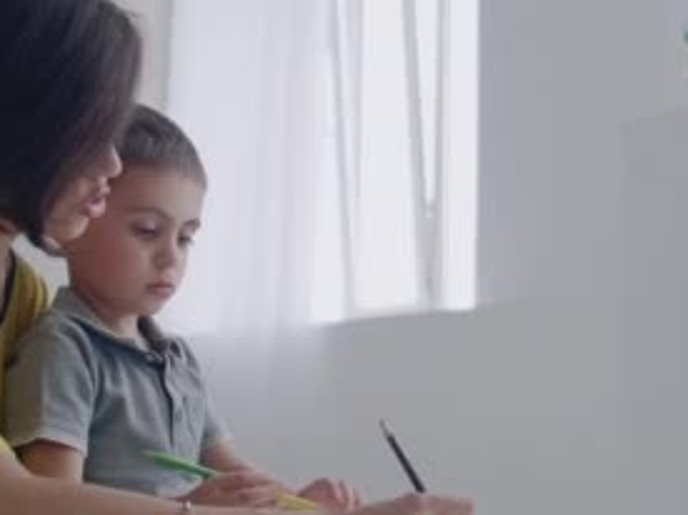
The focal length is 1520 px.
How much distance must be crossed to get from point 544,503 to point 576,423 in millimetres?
265

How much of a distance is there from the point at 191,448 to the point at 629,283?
232 cm

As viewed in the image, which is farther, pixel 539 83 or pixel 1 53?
pixel 539 83

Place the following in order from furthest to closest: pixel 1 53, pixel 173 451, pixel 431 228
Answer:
1. pixel 431 228
2. pixel 173 451
3. pixel 1 53

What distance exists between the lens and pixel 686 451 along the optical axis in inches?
135

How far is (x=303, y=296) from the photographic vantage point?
5.74 metres

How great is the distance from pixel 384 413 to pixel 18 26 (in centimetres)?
427

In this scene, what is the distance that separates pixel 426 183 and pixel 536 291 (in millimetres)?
904

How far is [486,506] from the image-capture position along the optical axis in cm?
476

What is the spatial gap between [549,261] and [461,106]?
890mm

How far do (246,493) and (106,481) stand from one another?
0.18 m

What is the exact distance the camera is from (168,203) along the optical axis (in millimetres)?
1463

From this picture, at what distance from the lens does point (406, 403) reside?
5144mm

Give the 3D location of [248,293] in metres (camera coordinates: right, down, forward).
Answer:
(-0.37, 0.14, 5.95)

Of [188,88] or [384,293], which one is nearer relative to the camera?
[384,293]

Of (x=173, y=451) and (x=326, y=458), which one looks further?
(x=326, y=458)

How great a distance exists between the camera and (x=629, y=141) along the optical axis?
12.0 feet

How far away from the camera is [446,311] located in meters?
4.98

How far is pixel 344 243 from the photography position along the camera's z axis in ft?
18.9

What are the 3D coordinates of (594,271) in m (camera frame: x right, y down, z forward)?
(0.75, 0.04, 4.52)

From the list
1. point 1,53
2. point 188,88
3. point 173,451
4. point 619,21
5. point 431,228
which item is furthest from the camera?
point 188,88

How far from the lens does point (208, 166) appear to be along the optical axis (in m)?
6.34

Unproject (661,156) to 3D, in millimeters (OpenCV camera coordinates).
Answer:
(751, -239, 3574)
